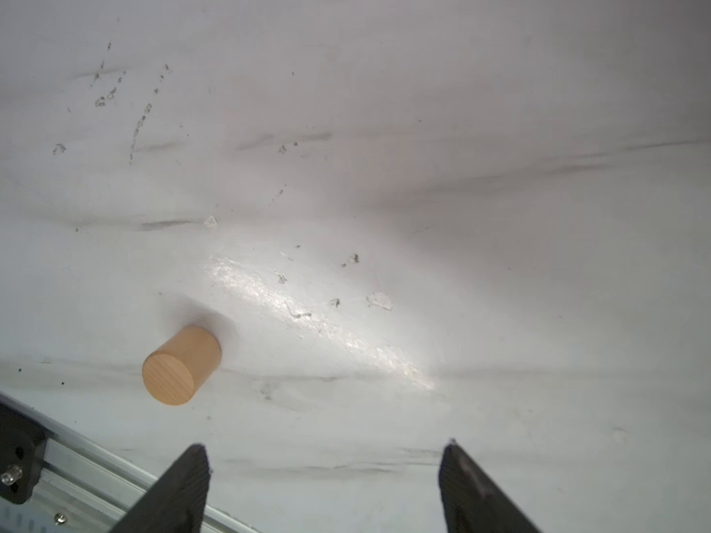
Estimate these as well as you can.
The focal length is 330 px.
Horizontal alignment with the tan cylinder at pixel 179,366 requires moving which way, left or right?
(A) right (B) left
(B)
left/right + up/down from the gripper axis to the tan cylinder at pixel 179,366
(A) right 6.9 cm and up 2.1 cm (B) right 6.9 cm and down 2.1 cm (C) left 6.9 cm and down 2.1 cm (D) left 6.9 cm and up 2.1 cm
(C)
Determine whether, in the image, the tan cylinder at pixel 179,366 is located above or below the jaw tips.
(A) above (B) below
(A)
